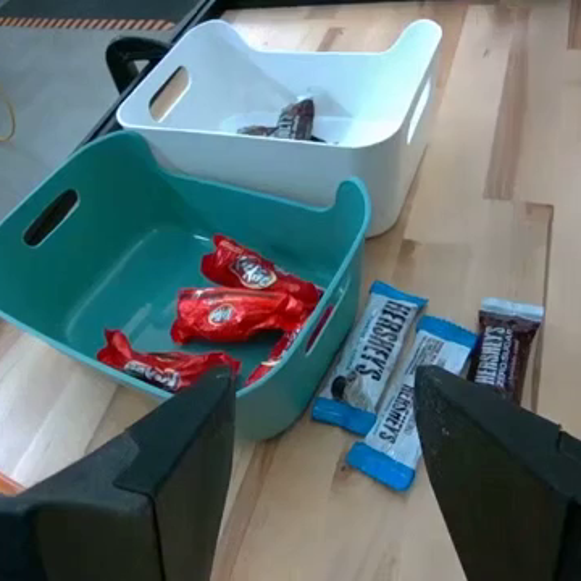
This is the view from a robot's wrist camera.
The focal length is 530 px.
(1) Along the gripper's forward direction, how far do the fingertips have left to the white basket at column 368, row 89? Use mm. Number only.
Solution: 311
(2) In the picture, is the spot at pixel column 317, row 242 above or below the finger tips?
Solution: above
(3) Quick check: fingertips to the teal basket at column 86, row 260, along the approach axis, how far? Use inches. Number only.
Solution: 9.5
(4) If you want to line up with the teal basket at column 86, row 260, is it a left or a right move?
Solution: left
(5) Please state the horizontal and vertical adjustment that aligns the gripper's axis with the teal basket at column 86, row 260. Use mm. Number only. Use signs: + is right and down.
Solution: (-141, 43)
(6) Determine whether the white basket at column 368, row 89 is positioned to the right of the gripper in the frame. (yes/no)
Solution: yes
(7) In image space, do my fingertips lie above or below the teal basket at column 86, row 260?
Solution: below
